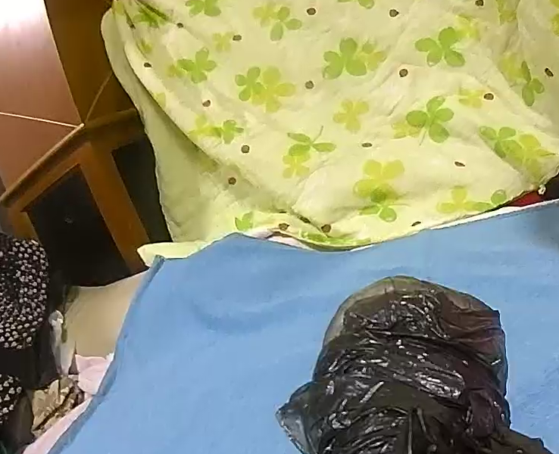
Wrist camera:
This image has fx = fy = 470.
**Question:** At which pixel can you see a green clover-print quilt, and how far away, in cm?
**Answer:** (377, 30), 91.8 centimeters

